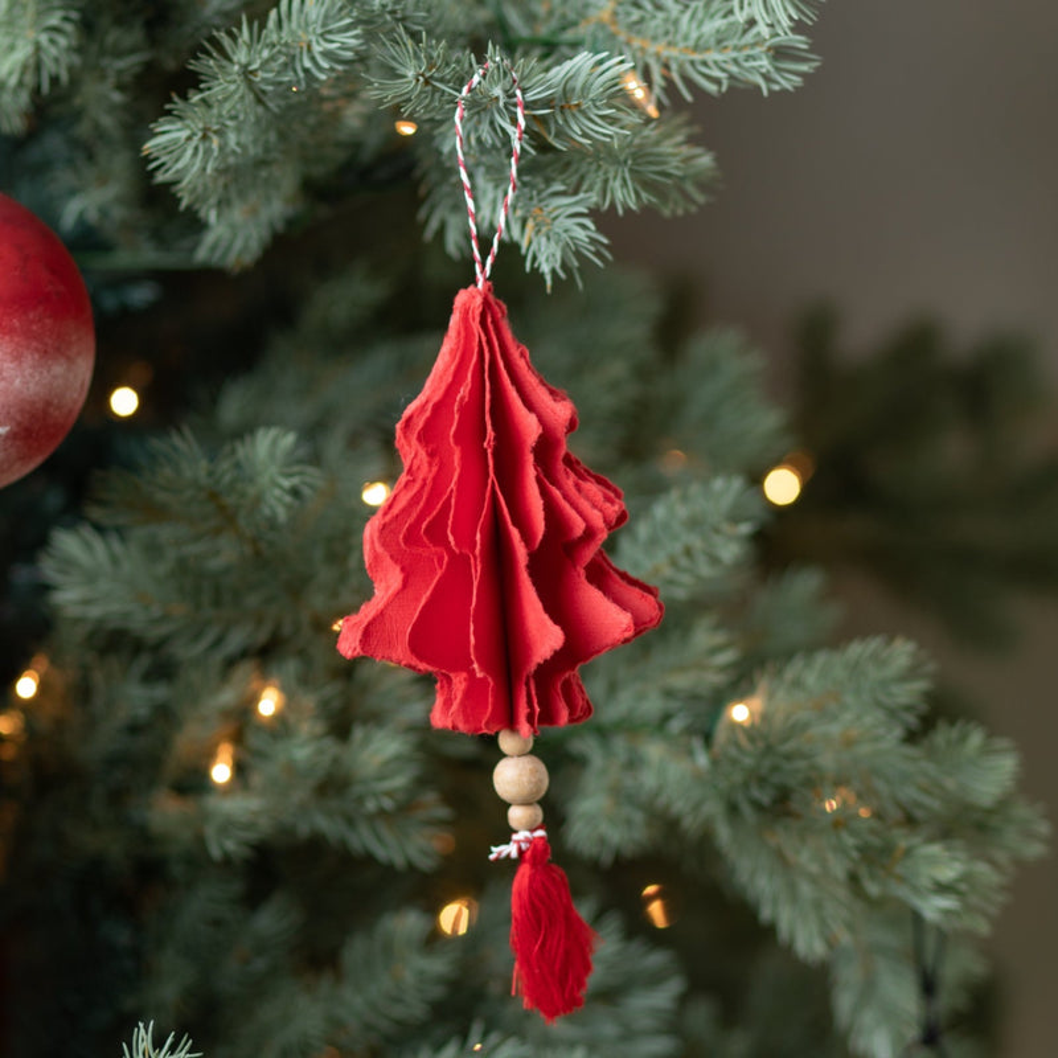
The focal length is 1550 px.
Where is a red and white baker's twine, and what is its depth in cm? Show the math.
Pixel: (466, 177)
Opposite edges: (479, 288), (487, 61)
Span in the image = √((487 − 479)² + (288 − 61)²) = 227 px
Real span ≈ 6.0 cm
Depth = focal length × real span / span in the image = 1550 × 6.0 / 227 = 41.0 cm
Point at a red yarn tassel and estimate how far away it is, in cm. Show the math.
Pixel: (548, 936)
Opposite edges: (534, 837), (558, 1016)
Span in the image = √((558 − 534)² + (1016 − 837)²) = 181 px
Real span ≈ 4.8 cm
Depth = focal length × real span / span in the image = 1550 × 4.8 / 181 = 41.1 cm
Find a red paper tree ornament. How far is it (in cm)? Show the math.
Pixel: (504, 586)
Opposite edges: (464, 90), (544, 1016)
Span in the image = √((544 − 464)² + (1016 − 90)²) = 929 px
Real span ≈ 24.4 cm
Depth = focal length × real span / span in the image = 1550 × 24.4 / 929 = 40.7 cm
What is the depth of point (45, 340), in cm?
41.9
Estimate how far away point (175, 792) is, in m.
0.539
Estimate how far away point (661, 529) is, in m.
0.527
